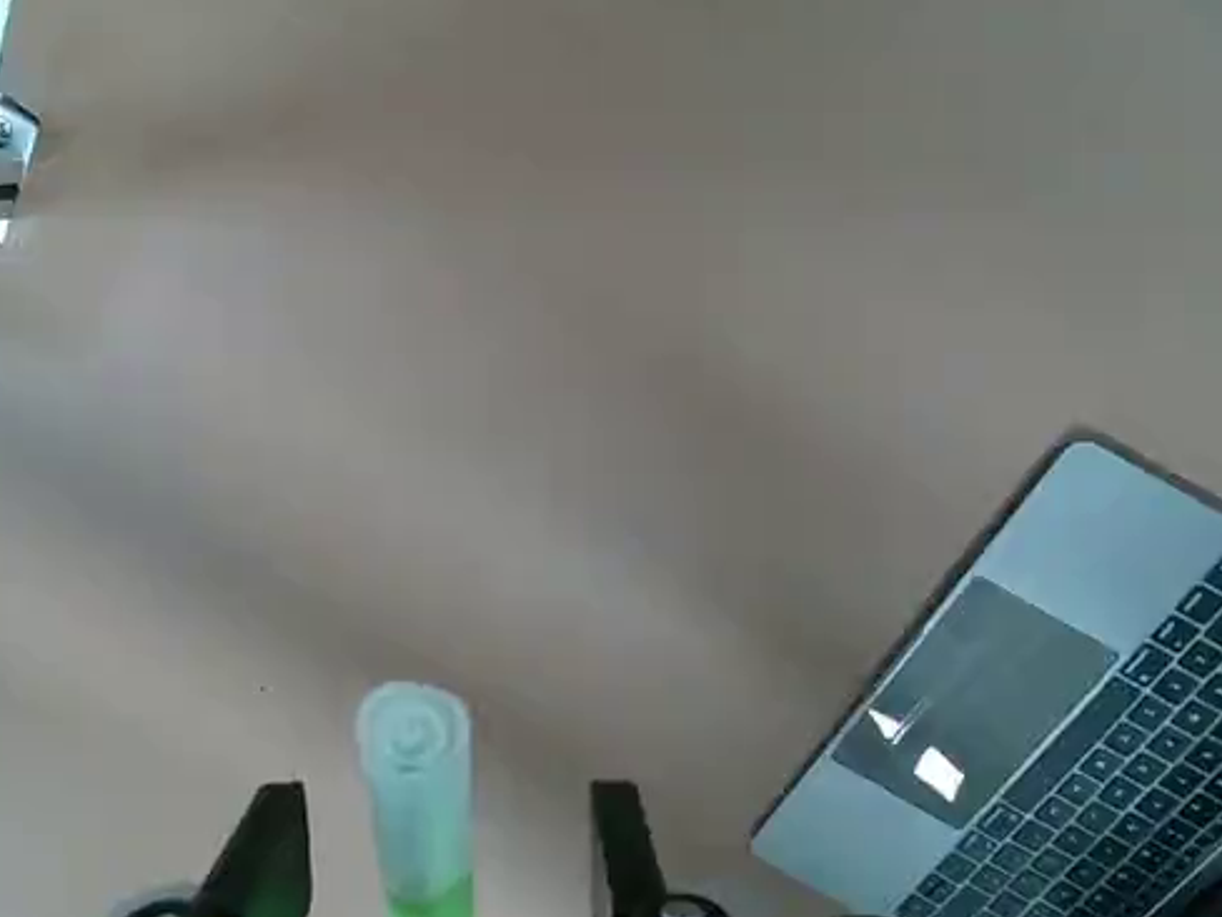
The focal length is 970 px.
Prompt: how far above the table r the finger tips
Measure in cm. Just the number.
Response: 39.0

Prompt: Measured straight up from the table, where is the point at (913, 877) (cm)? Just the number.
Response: 0.0

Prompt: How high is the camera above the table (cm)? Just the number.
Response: 51.3

